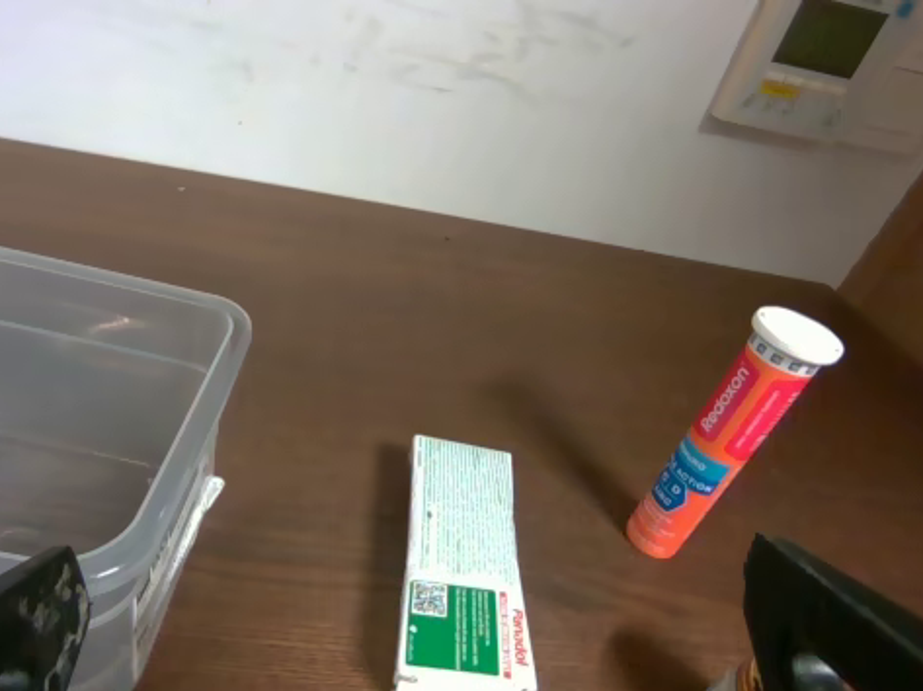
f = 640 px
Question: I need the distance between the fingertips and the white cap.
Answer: 22.7 cm

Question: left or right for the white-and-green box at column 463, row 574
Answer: right

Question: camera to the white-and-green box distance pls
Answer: 25.3 cm

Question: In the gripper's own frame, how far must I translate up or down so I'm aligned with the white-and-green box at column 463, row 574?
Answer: 11.6 cm down

